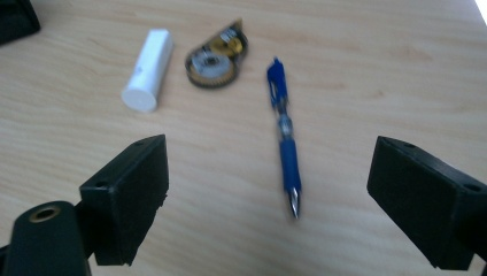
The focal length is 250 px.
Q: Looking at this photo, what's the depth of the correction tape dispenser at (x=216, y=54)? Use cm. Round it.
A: 23cm
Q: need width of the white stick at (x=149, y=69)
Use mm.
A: 24mm
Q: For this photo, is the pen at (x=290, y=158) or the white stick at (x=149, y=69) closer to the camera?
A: the pen
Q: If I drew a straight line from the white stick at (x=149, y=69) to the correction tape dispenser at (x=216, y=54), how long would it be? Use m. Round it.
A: 0.06m
